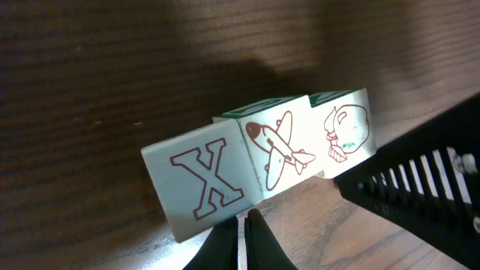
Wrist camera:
**Judging by the image, how wide do you think the whitish block located at x=199, y=164 is?**
3.0 centimeters.

